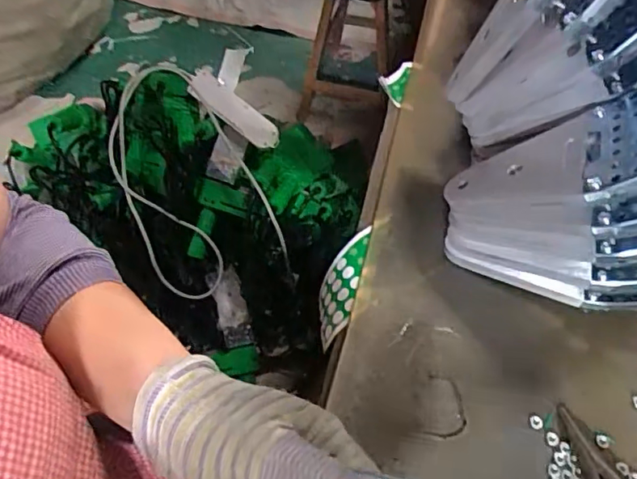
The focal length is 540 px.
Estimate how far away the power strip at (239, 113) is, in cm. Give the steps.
Opposite edges: (191, 76), (276, 144)
Real span: about 20.2 cm
Apparent span = sqrt((276 - 191)^2 + (144 - 76)^2) = 109 px
Depth = focal length * real span / apparent span = 540 * 20.2 / 109 = 100.1 cm
